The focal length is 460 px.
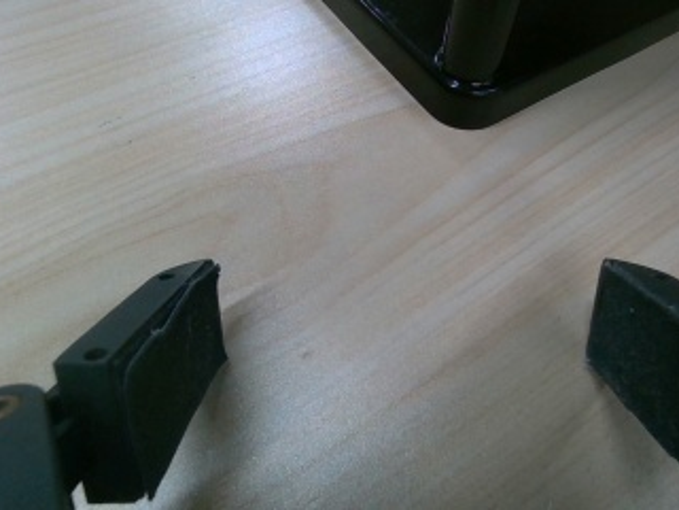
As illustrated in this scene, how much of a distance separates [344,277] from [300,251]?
1.3cm

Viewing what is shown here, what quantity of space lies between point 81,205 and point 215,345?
0.062 m

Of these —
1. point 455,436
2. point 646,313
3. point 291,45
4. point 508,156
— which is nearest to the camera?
point 646,313

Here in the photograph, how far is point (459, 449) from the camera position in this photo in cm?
9.3

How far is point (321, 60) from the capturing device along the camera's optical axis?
0.148m

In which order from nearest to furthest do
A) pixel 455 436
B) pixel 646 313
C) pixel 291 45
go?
1. pixel 646 313
2. pixel 455 436
3. pixel 291 45

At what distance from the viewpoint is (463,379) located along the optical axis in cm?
9.9

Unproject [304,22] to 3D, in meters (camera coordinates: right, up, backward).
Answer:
(-0.012, 0.079, -0.157)

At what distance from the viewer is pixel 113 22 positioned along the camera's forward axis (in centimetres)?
16.0

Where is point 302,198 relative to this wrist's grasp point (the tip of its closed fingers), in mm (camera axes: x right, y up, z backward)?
(-25, 22, -10)

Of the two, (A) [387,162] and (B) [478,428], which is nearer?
(B) [478,428]

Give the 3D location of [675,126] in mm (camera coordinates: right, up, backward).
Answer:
(99, 38, -130)

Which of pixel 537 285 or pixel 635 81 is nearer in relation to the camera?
pixel 537 285

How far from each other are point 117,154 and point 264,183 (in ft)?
0.143

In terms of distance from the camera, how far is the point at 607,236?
0.374ft

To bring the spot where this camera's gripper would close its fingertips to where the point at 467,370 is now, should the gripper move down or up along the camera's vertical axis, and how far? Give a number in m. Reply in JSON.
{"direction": "down", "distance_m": 0.018}

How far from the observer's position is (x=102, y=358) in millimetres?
64

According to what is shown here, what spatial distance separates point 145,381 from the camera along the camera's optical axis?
66 millimetres

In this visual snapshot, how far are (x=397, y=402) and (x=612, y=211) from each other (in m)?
0.076

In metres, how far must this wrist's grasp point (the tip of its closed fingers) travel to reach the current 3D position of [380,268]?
0.006

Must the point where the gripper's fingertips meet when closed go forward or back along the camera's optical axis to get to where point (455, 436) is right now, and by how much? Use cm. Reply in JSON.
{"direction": "back", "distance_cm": 1.9}

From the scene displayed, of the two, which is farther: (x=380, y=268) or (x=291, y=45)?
(x=291, y=45)

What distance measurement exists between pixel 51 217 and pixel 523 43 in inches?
5.44

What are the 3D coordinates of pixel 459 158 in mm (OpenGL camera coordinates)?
(34, 27, -127)

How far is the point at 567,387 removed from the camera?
9.8 cm

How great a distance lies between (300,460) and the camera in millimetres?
93

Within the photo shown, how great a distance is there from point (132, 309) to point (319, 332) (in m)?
0.044
